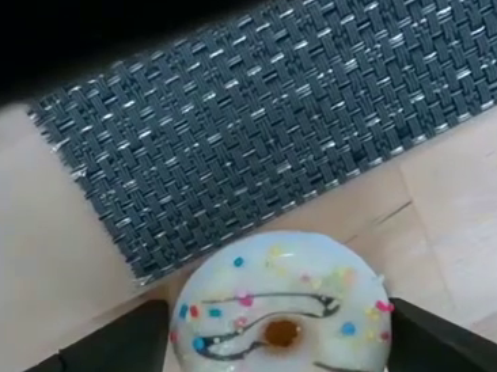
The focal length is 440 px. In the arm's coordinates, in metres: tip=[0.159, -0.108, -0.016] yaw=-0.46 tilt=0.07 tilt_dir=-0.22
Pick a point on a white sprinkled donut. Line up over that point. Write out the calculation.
White sprinkled donut: pixel (283, 350)
Spot straight below the gripper: (275, 321)
Error right in the image ≈ -0.002 m
Error up in the image ≈ 0.004 m
Image right, in the arm's axes = (cos(yaw), sin(yaw)) = (cos(-0.46), sin(-0.46)) = (0.896, -0.444)
Image up, in the arm's axes = (-sin(yaw), cos(yaw)) = (0.444, 0.896)
Move = error right × image right + error up × image up = -0.002 × (0.896, -0.444) + 0.004 × (0.444, 0.896) = (0.000, 0.004) m
Target = tip + move = (0.159, -0.108) + (0.000, 0.004) = (0.159, -0.104) m
Distance to move = √(0.000² + 0.004²) = 0.004 m
Lined up before the move (within 0.02 m)? 0.004 < 0.02, so yes
